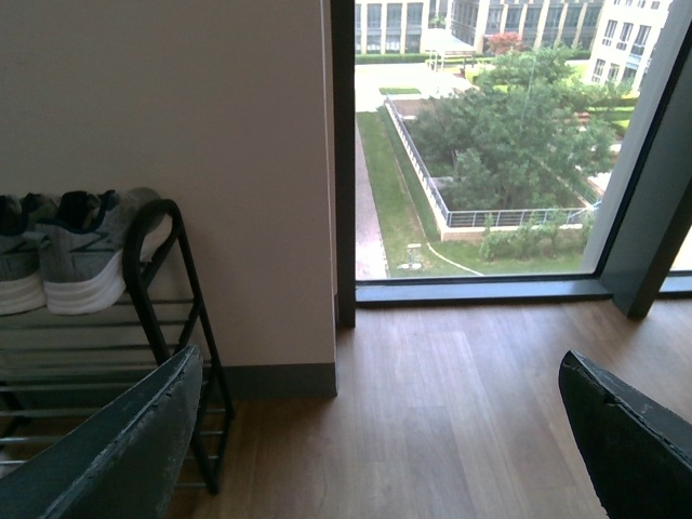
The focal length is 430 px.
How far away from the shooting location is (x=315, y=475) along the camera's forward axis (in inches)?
33.32

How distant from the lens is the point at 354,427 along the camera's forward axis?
0.94 meters

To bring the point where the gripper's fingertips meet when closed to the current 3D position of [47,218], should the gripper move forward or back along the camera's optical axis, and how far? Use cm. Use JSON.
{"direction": "forward", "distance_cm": 39.8}

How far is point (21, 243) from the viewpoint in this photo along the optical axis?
49.8 centimetres

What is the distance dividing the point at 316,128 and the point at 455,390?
0.70 metres

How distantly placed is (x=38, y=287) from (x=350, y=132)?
0.59 m

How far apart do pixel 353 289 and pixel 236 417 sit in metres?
0.41

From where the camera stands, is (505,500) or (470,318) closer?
(505,500)

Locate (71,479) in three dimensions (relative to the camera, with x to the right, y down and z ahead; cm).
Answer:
(-3.9, 3.1, 6.1)

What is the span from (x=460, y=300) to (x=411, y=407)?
40.5cm

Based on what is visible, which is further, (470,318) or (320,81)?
(470,318)

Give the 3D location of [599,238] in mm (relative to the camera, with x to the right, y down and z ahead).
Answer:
(726, -75, 1226)

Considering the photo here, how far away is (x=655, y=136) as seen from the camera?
41.29 inches

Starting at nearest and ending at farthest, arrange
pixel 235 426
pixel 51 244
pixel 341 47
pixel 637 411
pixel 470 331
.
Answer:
1. pixel 637 411
2. pixel 51 244
3. pixel 341 47
4. pixel 235 426
5. pixel 470 331

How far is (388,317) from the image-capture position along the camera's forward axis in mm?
1230

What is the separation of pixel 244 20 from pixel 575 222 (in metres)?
1.03

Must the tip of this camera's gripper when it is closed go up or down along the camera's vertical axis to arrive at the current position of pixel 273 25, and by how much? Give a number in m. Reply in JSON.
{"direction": "up", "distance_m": 0.326}

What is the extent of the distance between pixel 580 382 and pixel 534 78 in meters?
1.04

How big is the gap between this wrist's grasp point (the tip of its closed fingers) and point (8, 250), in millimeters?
560

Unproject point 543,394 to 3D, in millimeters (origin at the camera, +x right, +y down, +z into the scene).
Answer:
(464, 305, 1008)

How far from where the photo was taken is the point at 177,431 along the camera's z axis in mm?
87

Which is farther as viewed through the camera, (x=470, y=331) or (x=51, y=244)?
(x=470, y=331)

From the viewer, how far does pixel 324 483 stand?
83.2cm

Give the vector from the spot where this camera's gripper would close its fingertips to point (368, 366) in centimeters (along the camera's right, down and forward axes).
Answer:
(4.7, 23.2, 98.0)

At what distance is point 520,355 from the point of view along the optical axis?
111.3cm

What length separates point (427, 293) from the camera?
126.4 cm

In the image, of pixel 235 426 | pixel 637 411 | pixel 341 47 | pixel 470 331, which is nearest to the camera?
pixel 637 411
